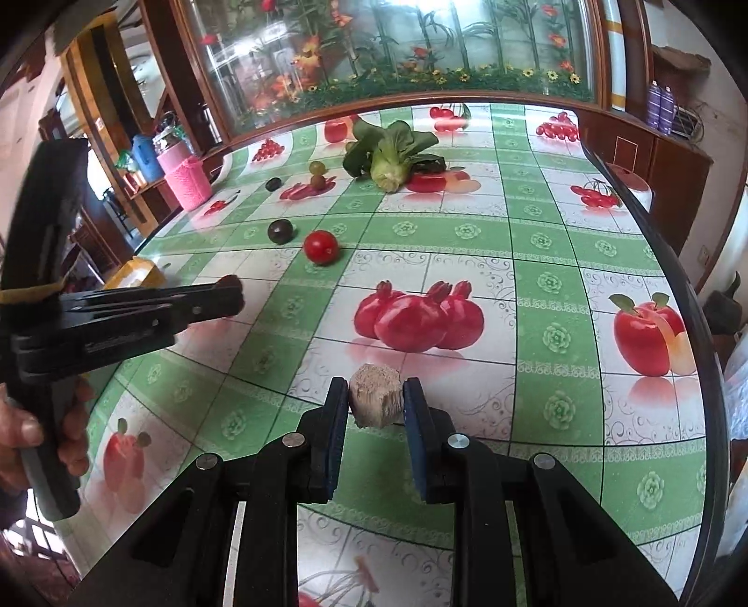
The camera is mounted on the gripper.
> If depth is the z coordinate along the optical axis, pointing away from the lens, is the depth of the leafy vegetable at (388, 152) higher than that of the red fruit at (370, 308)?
yes
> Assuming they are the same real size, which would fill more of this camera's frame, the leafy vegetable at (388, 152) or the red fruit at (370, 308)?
the red fruit
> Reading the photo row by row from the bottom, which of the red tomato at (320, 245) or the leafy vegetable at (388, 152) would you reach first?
the red tomato
